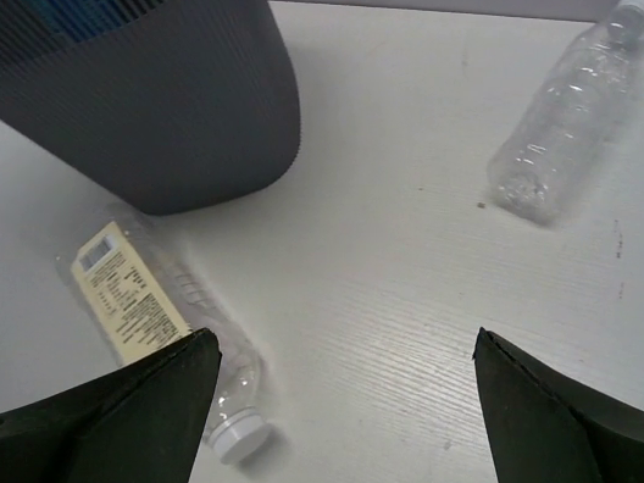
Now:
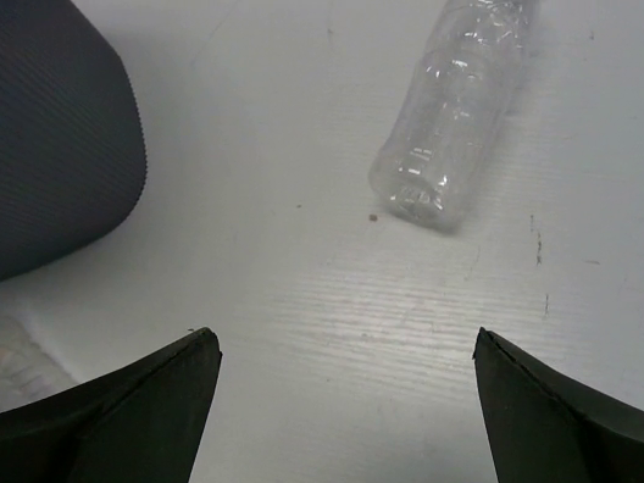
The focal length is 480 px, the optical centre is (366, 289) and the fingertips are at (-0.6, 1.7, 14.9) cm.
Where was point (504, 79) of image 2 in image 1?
[608, 111]
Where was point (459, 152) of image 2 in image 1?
[561, 163]
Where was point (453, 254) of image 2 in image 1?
[543, 243]
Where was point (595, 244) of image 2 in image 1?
out of view
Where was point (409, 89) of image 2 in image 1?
[528, 107]
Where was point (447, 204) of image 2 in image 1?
[548, 197]
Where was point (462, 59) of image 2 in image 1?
[578, 85]
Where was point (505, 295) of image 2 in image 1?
[583, 282]
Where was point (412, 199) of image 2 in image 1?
[519, 191]
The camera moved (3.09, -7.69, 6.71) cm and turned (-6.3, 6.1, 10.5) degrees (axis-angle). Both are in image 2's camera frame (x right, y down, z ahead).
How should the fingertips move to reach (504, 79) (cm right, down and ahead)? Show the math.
In image 1: (608, 111)
Lens distortion: small
With the camera's turn undone = (608, 111) rotated by (6.3, -6.1, -10.5) degrees = (517, 20)
Disparity in y = 20 - 79 = -59 px
Pixels from centre = 20 - 289 = -269 px
Depth = (focal length · move down - pixels from centre · move ahead) / disparity = (480 · (-7.69) - (-269) · 6.71) / (-59) = (-3691.2 - (-1804.99)) / (-59) = -1886.21 / (-59) = 32.0 cm
Right of the camera = (x - centre x) · depth / focal length = (504 - 366) · 32.0 / 480 = 9.2 cm
Down from the camera = (y - centre y) · depth / focal length = (79 - 289) · 32.0 / 480 = -14.0 cm
Offset = (right, down, depth) - fingertips = (9.2, -14.0, 32.0) - (-0.6, 1.7, 14.9) = (9.8, -15.7, 17.1) cm
Would the fingertips close on that exact spot? no
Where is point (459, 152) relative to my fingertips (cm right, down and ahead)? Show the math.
In image 1: (561, 163)
Lens distortion: small
With the camera's turn undone = (561, 163) rotated by (6.3, -6.1, -10.5) degrees = (480, 81)
Disparity in y = 81 - 152 = -71 px
Pixels from centre = 81 - 289 = -208 px
Depth = (focal length · move down - pixels from centre · move ahead) / disparity = (480 · (-7.69) - (-208) · 6.71) / (-71) = (-3691.2 - (-1395.68)) / (-71) = -2295.52 / (-71) = 32.3 cm
Right of the camera = (x - centre x) · depth / focal length = (459 - 366) · 32.3 / 480 = 6.3 cm
Down from the camera = (y - centre y) · depth / focal length = (152 - 289) · 32.3 / 480 = -9.2 cm
Offset = (right, down, depth) - fingertips = (6.3, -9.2, 32.3) - (-0.6, 1.7, 14.9) = (6.9, -10.9, 17.4) cm
Would the fingertips close on that exact spot? no
